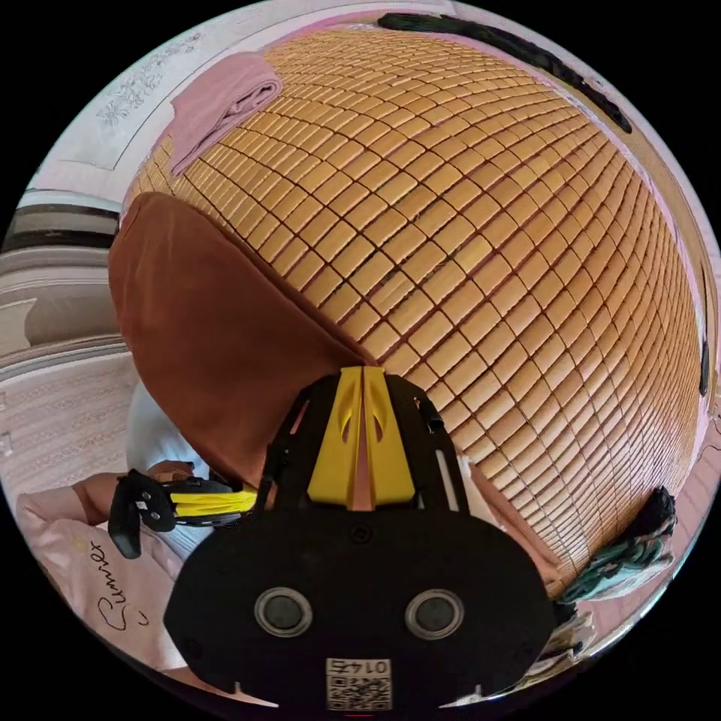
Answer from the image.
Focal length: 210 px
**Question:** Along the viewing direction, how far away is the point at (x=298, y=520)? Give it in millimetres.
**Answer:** about 46mm

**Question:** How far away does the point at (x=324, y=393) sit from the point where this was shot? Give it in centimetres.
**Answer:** about 9.7cm

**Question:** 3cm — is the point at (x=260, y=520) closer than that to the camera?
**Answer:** no

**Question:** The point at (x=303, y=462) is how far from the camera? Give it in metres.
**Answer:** about 0.067m

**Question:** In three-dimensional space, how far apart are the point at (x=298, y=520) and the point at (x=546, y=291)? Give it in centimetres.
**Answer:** about 21.6cm

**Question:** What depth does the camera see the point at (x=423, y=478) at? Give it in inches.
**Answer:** about 2.4in

